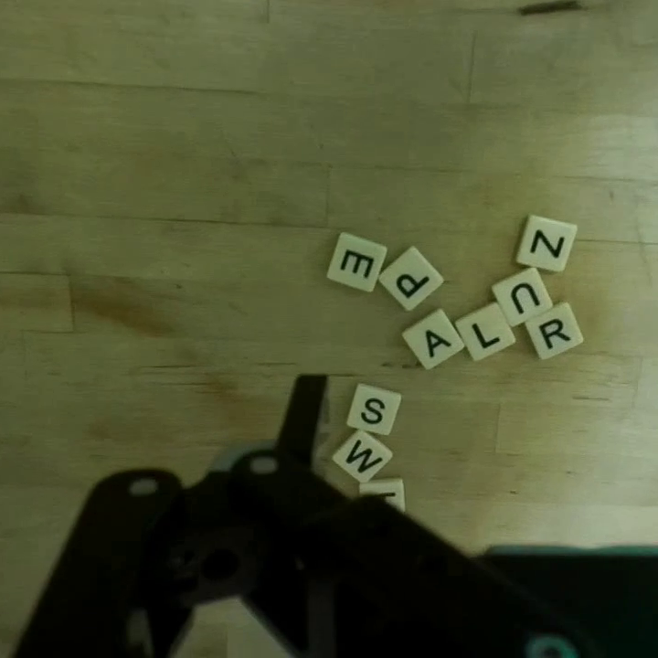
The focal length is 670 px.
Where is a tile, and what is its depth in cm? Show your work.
Position in the image: (486, 332)
Edges: (464, 342), (507, 321)
Apparent size = √((507 − 464)² + (342 − 321)²) = 48 px
Real size ≈ 1.9 cm
Depth = focal length × real size ÷ apparent size = 670 × 1.9 ÷ 48 = 26.5 cm
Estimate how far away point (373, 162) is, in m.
0.247
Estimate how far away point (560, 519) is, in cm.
29.7
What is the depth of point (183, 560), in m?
0.110
